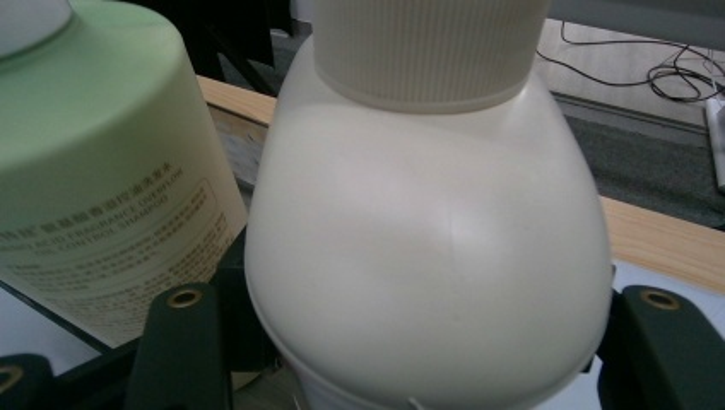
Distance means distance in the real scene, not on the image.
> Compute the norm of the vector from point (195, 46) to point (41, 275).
Around 4.5 ft
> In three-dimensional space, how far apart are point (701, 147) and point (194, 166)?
Around 5.5 ft
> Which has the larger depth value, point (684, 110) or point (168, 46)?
Point (684, 110)
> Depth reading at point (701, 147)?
Around 4.1 ft
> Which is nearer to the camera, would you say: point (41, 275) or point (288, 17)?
Point (41, 275)
